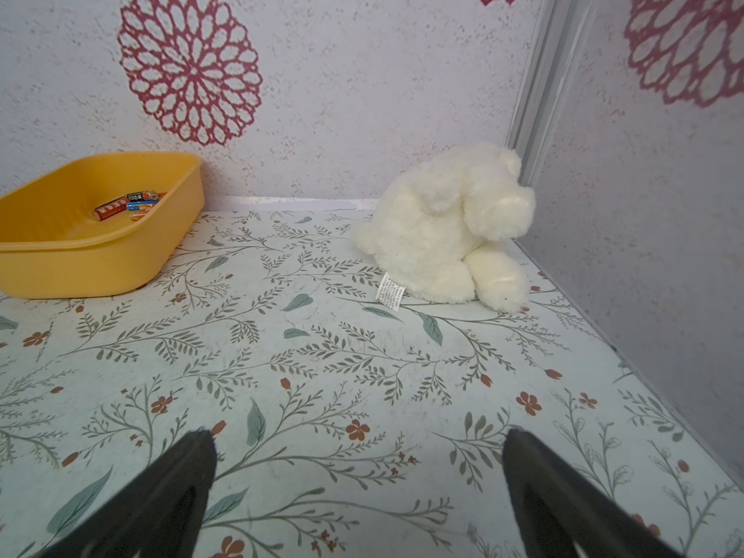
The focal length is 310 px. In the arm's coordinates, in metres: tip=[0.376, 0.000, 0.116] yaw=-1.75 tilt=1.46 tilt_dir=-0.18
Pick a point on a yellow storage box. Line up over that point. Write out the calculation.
Yellow storage box: at (72, 247)
Going straight down, the gripper lands: below the image
Gap right in the image: about -0.246 m
Gap up in the image: about 0.178 m
Image right, in the arm's axes = (cos(yaw), sin(yaw)) = (cos(-1.75), sin(-1.75)) = (-0.178, -0.984)
Image up, in the arm's axes = (-sin(yaw), cos(yaw)) = (0.984, -0.178)
Move = gap right * image right + gap up * image up = -0.246 * (-0.178, -0.984) + 0.178 * (0.984, -0.178) = (0.219, 0.210) m
New position = tip + move = (0.376, 0.000) + (0.219, 0.210) = (0.595, 0.210) m
Length of the move = sqrt(0.219^2 + 0.210^2) = 0.303 m
Lined up before moving (within 0.02 m)? 0.303 >= 0.02, so no
